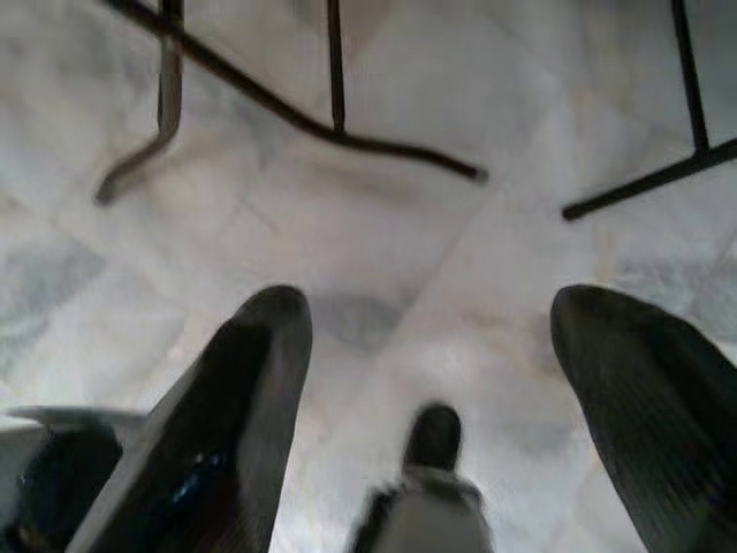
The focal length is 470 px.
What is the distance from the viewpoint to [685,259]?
0.661 metres

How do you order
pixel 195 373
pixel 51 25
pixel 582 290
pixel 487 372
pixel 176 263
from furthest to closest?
pixel 51 25 > pixel 176 263 > pixel 487 372 > pixel 582 290 > pixel 195 373

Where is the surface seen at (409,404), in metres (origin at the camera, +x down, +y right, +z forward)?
(0.179, 0.054, 0.651)

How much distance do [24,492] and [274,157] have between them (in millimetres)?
588

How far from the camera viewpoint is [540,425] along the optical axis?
628 millimetres

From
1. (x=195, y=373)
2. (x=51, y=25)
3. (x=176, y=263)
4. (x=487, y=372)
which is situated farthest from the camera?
(x=51, y=25)

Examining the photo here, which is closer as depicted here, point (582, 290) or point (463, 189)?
point (582, 290)

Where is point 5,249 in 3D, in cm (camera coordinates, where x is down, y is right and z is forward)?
(-4.6, -63.4, 81.0)

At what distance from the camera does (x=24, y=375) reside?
0.737 m

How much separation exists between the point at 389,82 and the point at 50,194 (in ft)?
2.091

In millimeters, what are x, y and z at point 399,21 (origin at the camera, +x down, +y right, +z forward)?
(-472, 54, 865)

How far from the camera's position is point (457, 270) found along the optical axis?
685 millimetres

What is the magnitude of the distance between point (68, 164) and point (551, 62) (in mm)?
880

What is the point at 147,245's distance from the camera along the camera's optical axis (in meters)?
0.767

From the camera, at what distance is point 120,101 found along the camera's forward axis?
857mm

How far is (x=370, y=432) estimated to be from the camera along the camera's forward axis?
649 millimetres

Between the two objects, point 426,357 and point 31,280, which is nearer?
point 426,357

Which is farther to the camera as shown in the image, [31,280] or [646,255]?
[31,280]

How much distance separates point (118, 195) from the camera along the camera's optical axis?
809mm

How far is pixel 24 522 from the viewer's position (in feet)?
0.931

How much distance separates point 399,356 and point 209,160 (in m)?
0.461

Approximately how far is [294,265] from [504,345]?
33.0 cm

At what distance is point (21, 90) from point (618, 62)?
1098mm
